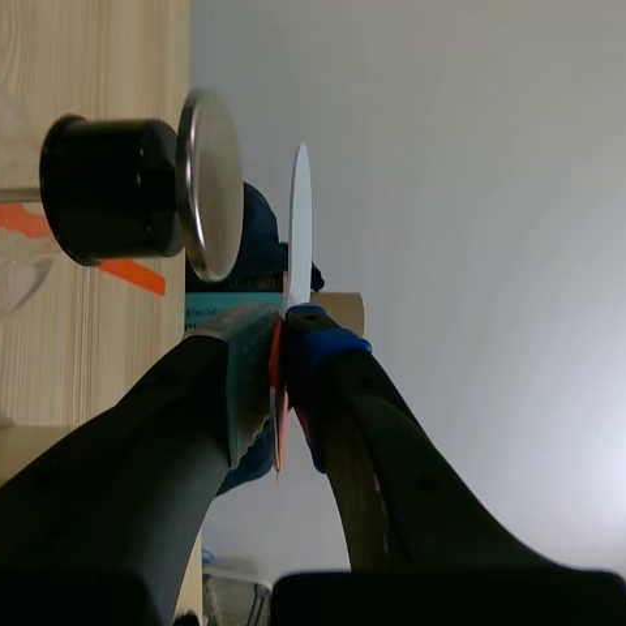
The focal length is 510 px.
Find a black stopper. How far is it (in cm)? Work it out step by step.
Position in the image: (107, 172)
Opposite edges: (106, 121), (113, 257)
Apparent span = √((113 - 106)² + (257 - 121)²) = 136 px
True span ≈ 3.4 cm
Distance = focal length · true span / apparent span = 510 · 3.4 / 136 = 12.8 cm
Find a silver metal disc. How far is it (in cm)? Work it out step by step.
Position in the image: (209, 159)
Opposite edges: (209, 91), (209, 281)
Apparent span = 281 - 91 = 190 px
True span ≈ 4.9 cm
Distance = focal length · true span / apparent span = 510 · 4.9 / 190 = 13.2 cm
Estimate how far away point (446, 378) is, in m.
1.409
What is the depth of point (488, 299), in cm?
124.4
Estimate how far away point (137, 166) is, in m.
0.120
